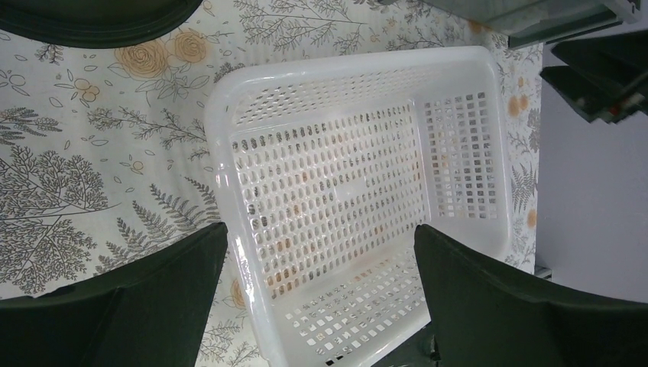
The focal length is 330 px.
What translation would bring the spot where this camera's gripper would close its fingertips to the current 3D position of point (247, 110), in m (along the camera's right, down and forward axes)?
(-0.062, -0.082, 0.123)

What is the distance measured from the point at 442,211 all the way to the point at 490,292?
423mm

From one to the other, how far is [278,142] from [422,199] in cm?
24.4

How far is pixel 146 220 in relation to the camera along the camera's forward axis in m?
0.281

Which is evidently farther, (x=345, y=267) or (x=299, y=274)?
(x=345, y=267)

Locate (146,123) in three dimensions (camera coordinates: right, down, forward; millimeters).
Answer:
(-152, -54, 277)

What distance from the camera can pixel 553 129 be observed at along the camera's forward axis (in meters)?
0.714

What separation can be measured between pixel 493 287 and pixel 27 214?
11.96 inches

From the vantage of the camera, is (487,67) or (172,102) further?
(487,67)

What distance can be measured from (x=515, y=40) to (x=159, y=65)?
0.586 m

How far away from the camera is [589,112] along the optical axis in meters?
0.378

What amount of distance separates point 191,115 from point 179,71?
0.039 m

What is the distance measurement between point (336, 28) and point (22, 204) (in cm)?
33.7

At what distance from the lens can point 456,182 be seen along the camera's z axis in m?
0.452

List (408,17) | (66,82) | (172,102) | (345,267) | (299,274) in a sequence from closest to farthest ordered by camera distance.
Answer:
(66,82)
(172,102)
(299,274)
(345,267)
(408,17)

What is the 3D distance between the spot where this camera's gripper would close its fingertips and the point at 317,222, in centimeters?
23.0

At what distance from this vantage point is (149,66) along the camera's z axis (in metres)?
0.276

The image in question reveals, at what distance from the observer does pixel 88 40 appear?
0.246 meters

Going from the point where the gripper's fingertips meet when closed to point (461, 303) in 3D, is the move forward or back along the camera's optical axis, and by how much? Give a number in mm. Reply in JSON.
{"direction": "back", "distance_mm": 50}

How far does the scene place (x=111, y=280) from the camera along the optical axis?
0.082 metres

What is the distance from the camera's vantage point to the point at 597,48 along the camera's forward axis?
324 mm

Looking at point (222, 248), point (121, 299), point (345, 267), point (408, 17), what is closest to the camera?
point (121, 299)

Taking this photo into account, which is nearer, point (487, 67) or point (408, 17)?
point (487, 67)

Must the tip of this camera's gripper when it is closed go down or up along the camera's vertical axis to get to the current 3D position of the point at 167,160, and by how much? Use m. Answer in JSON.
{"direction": "up", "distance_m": 0.042}

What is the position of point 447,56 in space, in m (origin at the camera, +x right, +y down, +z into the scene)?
(0.124, -0.133, 0.333)

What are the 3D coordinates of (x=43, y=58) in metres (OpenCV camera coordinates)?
(-0.207, -0.094, 0.238)

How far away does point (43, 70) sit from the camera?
9.38 inches
